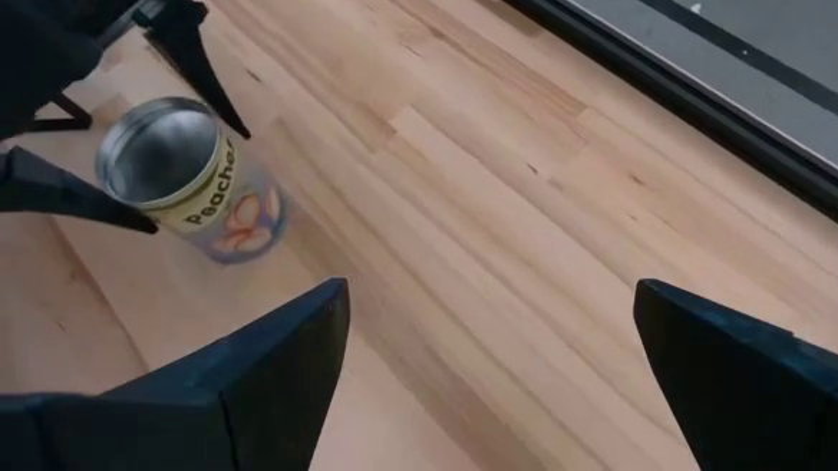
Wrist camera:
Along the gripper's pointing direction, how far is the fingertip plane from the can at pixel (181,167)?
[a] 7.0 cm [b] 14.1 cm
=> b
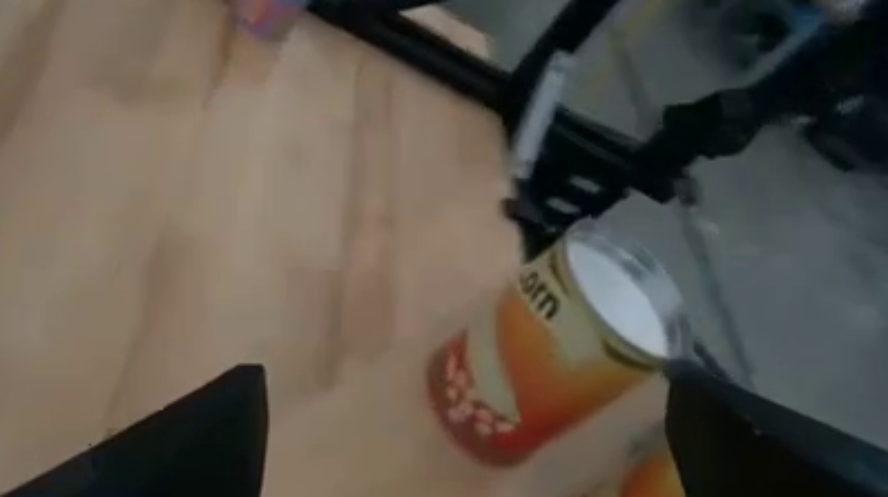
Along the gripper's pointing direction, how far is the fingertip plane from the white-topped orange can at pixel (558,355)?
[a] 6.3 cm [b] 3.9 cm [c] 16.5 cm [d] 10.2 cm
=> c
